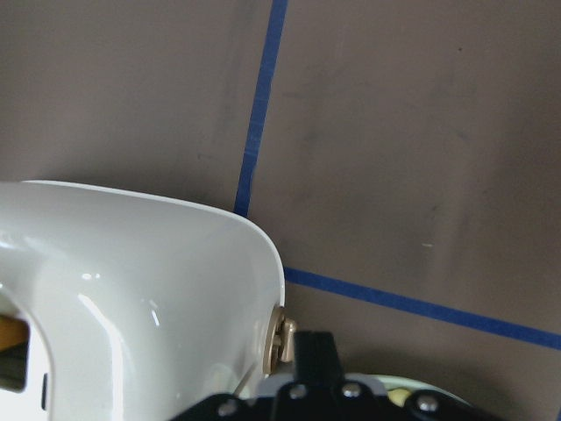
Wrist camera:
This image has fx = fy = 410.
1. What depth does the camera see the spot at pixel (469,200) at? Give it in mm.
259
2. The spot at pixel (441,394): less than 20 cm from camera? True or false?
true
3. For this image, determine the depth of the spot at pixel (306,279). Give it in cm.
28.4
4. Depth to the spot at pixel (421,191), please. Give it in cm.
26.4
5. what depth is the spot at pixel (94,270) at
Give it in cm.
13.1
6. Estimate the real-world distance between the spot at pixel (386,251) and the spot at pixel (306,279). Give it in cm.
5.8
